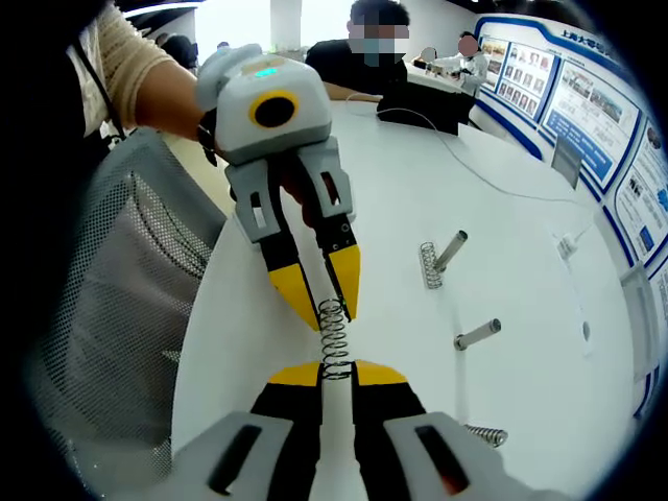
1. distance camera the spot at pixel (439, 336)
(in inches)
About 7.3 in.
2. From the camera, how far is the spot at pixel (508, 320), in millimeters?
Approximately 193 mm.
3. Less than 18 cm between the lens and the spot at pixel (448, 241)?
No
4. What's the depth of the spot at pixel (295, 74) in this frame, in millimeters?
82 mm from the camera.
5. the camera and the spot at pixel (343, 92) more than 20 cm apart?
Yes
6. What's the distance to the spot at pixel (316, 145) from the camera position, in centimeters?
14.3 cm.
